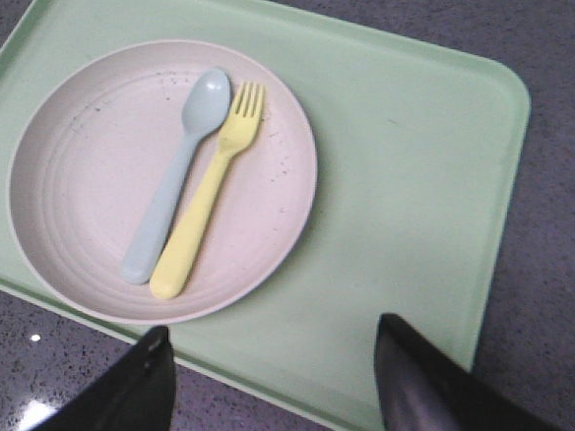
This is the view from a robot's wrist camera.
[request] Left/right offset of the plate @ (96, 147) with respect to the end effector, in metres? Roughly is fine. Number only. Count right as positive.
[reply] -0.12
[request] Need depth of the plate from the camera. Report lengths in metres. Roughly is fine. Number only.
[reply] 0.34
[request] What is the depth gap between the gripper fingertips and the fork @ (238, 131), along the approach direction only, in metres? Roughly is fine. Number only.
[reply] 0.23
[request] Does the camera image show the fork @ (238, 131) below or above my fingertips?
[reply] above
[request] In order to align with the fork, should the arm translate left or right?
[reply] left
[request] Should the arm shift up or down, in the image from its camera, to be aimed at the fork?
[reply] up
